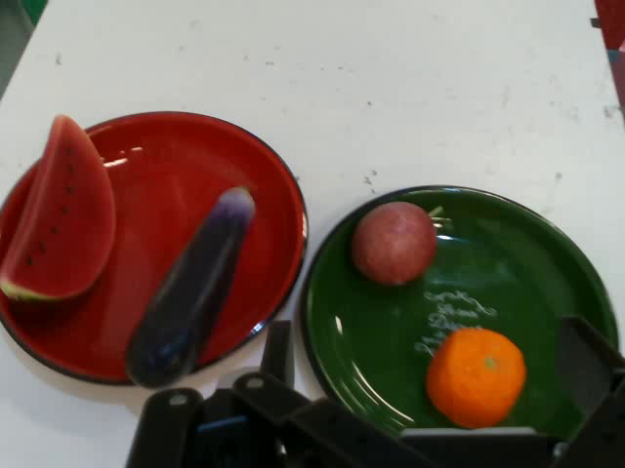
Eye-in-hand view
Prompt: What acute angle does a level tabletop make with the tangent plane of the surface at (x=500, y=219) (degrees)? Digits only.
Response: 49

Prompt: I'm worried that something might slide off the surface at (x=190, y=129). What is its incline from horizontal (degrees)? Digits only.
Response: 67

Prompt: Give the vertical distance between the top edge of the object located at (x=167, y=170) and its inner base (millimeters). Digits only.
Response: 37

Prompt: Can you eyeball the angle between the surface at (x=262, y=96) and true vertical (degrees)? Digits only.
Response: 90

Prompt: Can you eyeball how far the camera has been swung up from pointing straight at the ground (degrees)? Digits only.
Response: 31

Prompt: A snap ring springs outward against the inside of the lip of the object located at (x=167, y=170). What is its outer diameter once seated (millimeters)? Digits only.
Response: 229

